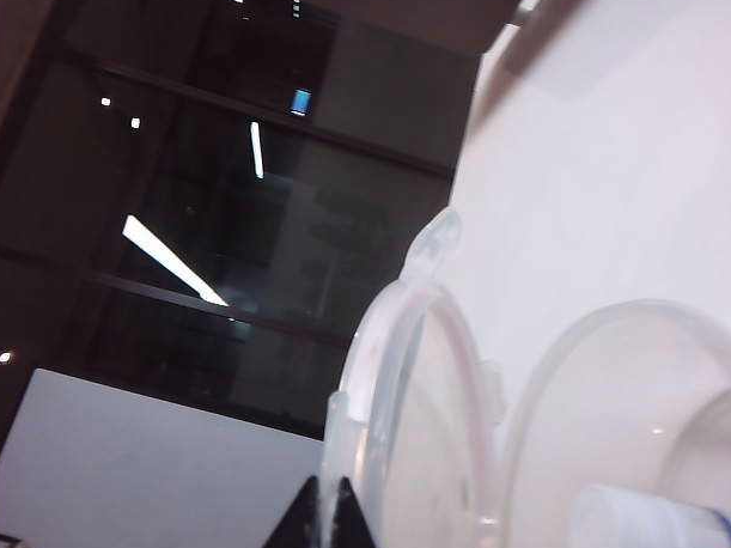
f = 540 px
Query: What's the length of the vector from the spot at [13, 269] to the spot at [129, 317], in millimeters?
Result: 536
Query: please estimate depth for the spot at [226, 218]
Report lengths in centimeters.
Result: 278.9
